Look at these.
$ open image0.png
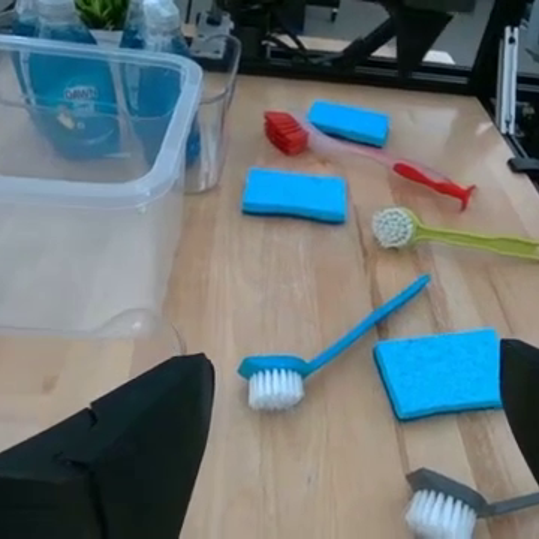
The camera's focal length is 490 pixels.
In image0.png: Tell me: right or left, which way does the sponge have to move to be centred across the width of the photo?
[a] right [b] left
b
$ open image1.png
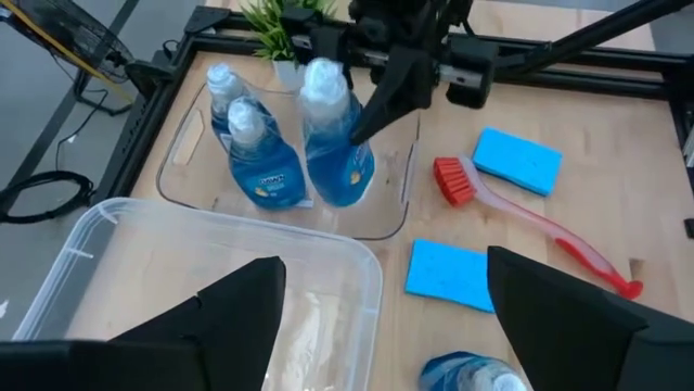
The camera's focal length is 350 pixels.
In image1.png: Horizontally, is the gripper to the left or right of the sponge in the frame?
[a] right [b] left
b
